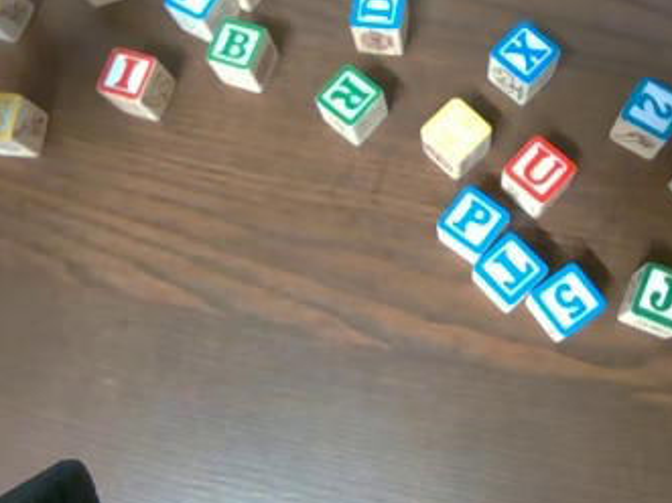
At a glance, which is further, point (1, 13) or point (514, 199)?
point (1, 13)

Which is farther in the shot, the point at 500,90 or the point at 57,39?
the point at 57,39

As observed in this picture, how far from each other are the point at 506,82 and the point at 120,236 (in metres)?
0.255

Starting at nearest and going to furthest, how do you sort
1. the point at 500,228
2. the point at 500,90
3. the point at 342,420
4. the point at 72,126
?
1. the point at 500,228
2. the point at 342,420
3. the point at 500,90
4. the point at 72,126

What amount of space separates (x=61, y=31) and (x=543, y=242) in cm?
35.0

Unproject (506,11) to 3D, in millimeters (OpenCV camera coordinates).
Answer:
(110, -154, 414)

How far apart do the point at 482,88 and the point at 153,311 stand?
0.799 ft

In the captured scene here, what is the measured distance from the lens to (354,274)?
1.292 feet

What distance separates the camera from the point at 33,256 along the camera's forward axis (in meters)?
0.435

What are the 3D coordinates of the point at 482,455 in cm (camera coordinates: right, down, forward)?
(8.2, 11.3, 35.7)

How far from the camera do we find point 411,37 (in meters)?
0.422

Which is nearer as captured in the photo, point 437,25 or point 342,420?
point 342,420

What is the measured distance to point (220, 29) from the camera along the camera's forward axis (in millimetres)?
414

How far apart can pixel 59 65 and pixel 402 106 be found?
23.3 centimetres

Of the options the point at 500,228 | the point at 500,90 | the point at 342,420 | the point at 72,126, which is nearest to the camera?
the point at 500,228

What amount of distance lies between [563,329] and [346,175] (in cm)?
16.1

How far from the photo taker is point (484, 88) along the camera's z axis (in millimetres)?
405

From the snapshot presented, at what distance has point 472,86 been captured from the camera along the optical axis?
40.7 cm

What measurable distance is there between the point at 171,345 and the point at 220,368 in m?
0.033

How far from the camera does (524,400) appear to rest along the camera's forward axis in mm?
359

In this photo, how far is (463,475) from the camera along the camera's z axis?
1.169 feet

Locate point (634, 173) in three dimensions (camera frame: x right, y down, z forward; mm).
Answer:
(178, -47, 375)

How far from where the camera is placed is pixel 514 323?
0.369 metres
